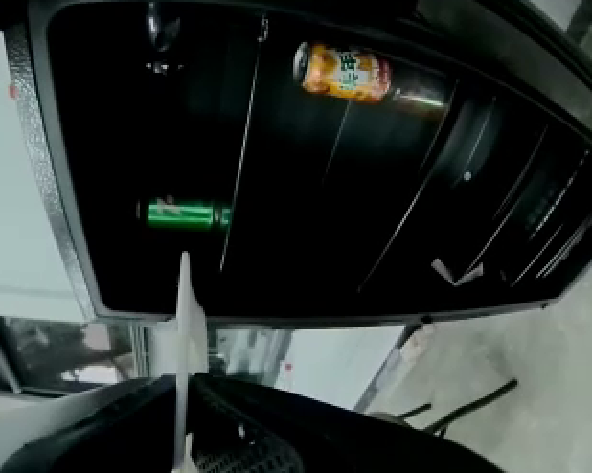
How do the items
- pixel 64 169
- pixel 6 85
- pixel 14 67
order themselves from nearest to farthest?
1. pixel 14 67
2. pixel 64 169
3. pixel 6 85

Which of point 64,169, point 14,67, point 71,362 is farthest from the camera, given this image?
point 71,362

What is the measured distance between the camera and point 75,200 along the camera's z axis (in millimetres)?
184

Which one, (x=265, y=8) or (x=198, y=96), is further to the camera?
(x=198, y=96)

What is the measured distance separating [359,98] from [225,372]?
62.58 inches

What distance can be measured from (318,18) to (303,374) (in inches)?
49.75

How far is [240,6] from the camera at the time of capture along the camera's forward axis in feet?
0.474

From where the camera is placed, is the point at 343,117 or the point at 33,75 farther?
the point at 343,117

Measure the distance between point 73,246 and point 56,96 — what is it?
0.141m

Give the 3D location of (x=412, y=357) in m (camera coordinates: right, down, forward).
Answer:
(0.480, 0.462, 1.149)

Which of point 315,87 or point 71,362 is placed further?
point 71,362

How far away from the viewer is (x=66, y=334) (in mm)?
1009

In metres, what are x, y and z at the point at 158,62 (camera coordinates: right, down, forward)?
(-0.098, -0.140, 0.188)

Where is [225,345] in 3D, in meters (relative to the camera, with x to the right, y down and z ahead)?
(-0.340, 0.570, 1.424)

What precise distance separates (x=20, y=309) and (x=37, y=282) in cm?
14.9

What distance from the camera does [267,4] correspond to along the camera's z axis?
5.76 inches

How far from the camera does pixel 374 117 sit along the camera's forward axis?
49.6 centimetres

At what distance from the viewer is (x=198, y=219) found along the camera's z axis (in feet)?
1.285

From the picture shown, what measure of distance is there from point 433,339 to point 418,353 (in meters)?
0.080

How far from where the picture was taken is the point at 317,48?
314 millimetres

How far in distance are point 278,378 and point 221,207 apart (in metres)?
1.230

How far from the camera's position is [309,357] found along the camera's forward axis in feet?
3.884

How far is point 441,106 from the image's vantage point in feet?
1.334
